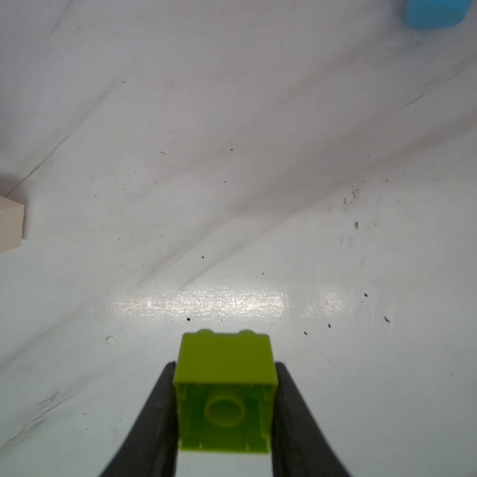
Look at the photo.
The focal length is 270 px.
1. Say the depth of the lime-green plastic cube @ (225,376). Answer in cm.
8.1
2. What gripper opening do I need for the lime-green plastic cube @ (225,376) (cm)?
3.0
